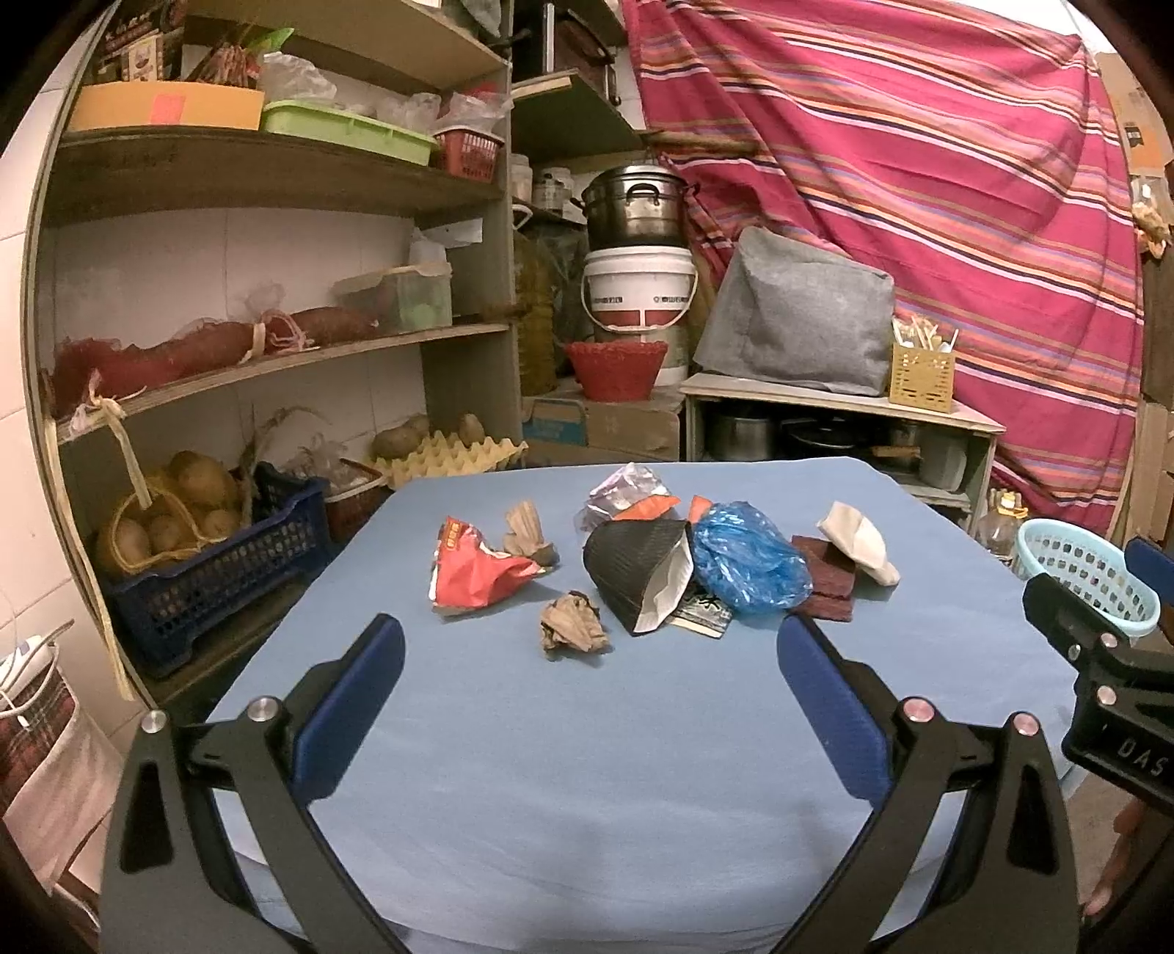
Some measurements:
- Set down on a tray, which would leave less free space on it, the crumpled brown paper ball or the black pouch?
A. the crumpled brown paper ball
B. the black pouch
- B
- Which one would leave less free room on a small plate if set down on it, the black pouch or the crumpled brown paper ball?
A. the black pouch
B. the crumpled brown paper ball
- A
